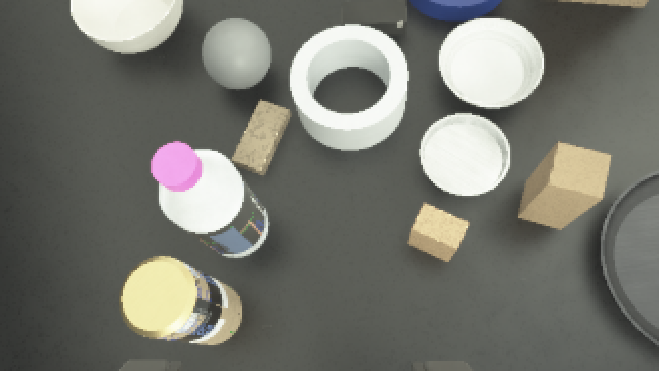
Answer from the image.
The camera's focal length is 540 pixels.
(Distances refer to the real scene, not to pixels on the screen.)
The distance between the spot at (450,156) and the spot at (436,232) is 4.1in.
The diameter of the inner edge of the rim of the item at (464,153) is 2.9in.
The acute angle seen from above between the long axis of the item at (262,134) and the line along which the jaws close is 68 degrees.
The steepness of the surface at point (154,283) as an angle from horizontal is 0 degrees.
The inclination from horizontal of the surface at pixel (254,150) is 1 degree.
